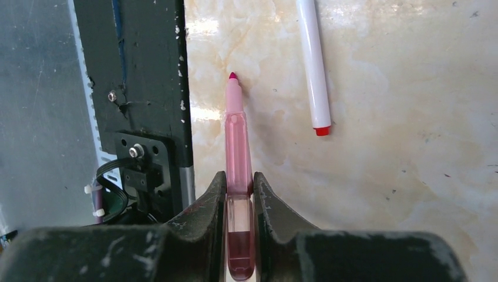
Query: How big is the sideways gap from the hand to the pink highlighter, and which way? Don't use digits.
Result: Left one millimetre
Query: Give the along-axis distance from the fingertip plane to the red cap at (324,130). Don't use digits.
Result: Fourteen millimetres
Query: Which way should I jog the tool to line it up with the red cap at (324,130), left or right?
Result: Right
